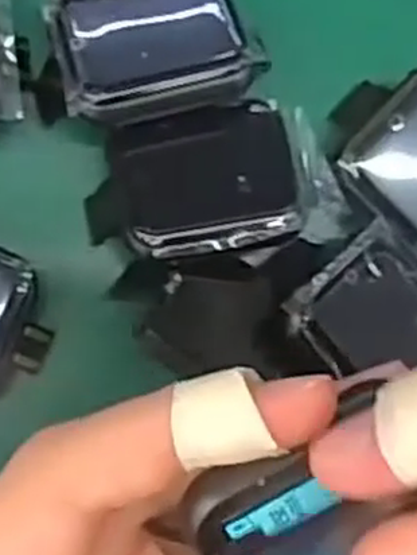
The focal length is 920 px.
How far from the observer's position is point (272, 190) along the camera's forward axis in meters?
0.213

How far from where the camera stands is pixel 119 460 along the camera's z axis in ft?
0.439

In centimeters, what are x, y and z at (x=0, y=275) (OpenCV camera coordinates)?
(-4.7, 0.0, 20.8)

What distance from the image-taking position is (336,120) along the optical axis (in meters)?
0.240

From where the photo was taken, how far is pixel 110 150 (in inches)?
8.73

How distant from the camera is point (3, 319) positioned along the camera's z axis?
0.679ft

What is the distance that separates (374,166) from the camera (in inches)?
8.78

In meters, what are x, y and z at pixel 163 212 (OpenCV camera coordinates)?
(-0.010, -0.014, 0.206)

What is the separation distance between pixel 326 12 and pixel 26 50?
0.074 metres

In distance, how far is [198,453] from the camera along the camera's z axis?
0.434 feet

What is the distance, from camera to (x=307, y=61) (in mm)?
238

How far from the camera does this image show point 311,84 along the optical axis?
238 mm

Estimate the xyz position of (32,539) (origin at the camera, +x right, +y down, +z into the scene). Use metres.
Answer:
(-0.026, 0.038, 0.130)
